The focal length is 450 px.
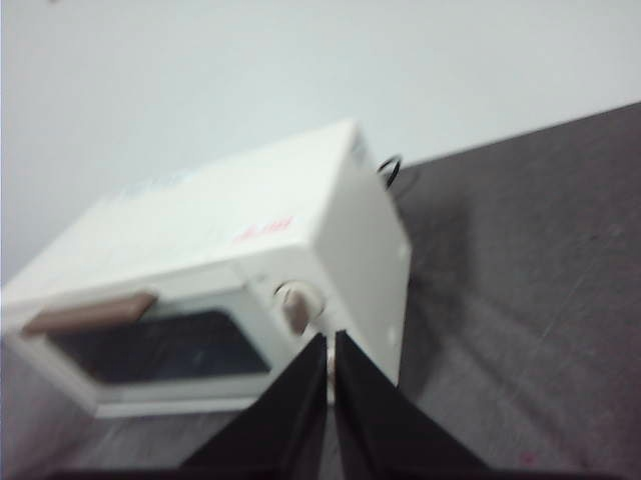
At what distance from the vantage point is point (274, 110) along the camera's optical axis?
0.742 metres

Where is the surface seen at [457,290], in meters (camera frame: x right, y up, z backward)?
(0.138, -0.056, -0.486)

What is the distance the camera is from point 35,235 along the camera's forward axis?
1.030 m

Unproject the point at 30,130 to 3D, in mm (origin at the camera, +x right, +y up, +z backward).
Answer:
(-550, 200, -837)

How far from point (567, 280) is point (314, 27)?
0.478 metres

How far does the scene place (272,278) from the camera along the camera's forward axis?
12.41 inches

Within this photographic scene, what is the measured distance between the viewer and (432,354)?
0.432 m

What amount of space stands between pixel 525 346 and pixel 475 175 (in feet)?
1.047

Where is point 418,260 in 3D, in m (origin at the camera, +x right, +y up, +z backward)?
(0.110, -0.027, -0.553)

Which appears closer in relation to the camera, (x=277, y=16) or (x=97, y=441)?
(x=97, y=441)

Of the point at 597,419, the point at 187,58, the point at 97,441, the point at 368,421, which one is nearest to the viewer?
the point at 368,421

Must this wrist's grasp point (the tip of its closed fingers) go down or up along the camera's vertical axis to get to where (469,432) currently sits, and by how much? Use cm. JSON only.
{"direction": "down", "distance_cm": 12.4}

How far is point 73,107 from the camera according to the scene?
0.792 meters

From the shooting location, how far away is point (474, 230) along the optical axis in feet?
1.819

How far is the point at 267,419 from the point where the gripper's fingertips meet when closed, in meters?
0.046

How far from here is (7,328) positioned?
435 millimetres

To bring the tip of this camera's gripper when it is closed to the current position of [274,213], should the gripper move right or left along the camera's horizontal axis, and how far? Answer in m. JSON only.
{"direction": "left", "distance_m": 0.041}

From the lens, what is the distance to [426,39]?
635mm

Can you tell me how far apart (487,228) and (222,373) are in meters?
0.346

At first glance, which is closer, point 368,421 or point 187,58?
point 368,421

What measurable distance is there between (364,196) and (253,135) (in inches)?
16.88

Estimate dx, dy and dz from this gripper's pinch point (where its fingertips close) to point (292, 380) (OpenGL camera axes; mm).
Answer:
(-8, 0, 30)

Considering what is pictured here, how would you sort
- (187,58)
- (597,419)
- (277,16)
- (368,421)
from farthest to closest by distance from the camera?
(187,58) > (277,16) > (597,419) > (368,421)

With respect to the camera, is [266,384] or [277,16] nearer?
[266,384]

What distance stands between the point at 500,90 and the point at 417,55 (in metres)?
0.131

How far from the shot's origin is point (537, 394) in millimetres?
361

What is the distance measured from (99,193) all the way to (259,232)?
72.2cm
